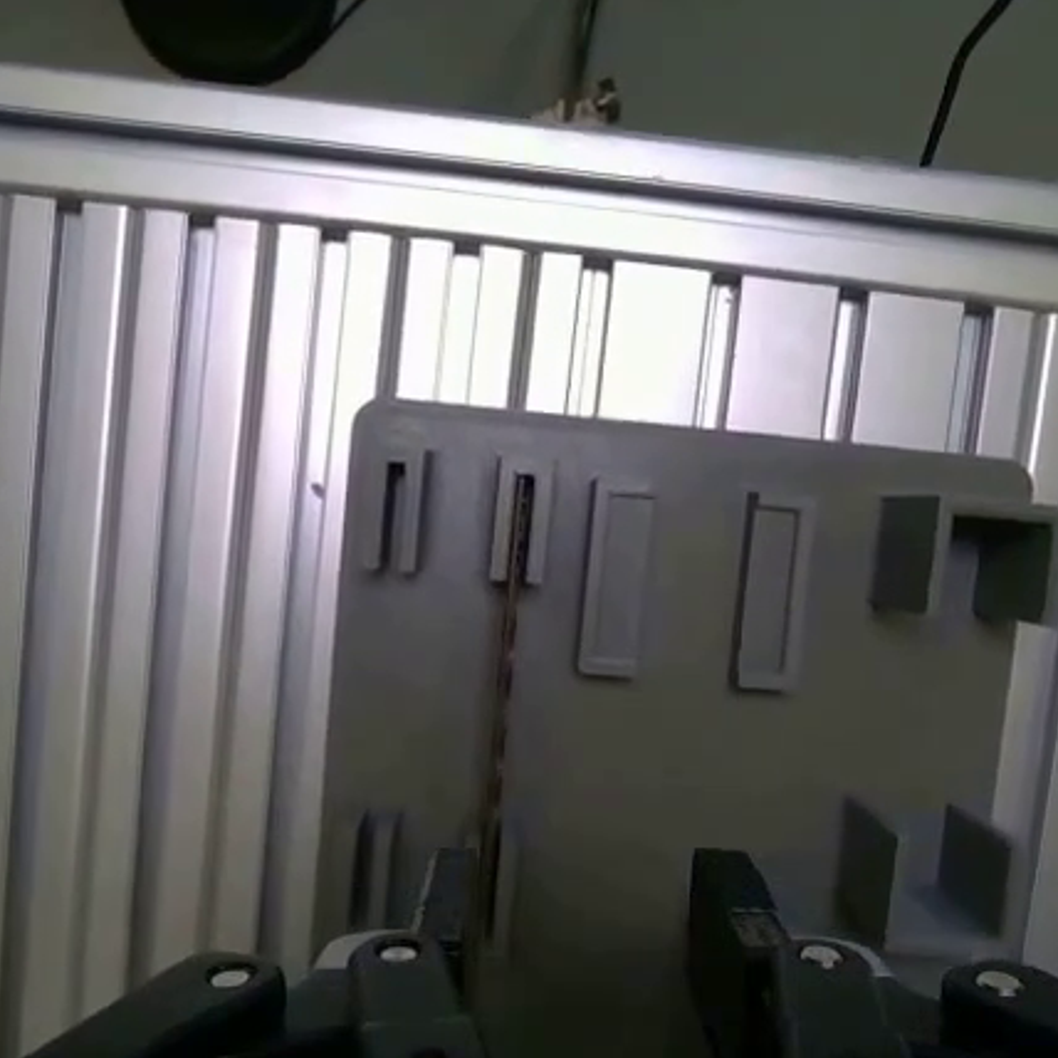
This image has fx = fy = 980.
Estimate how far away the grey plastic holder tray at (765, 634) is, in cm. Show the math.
Physical size ≈ 20.4 cm
Opposite edges: (329, 739), (988, 803)
Apparent size = √((988 − 329)² + (803 − 739)²) = 662 px
Depth = focal length × physical size / apparent size = 980 × 20.4 / 662 = 30.2 cm
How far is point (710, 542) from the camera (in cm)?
29.2
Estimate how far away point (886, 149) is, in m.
1.091
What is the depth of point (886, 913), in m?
0.267
